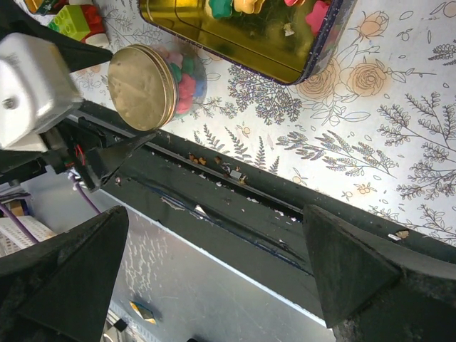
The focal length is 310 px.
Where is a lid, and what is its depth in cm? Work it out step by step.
Location: (142, 87)
Edges: (127, 47), (156, 127)
Size in the image = √((156 − 127)² + (127 − 47)²) = 85 px
Actual size ≈ 7.9 cm
Distance = focal length × actual size / size in the image = 310 × 7.9 / 85 = 28.8 cm
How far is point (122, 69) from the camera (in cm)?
30.2
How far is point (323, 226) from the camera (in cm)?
12.0
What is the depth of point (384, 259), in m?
0.080
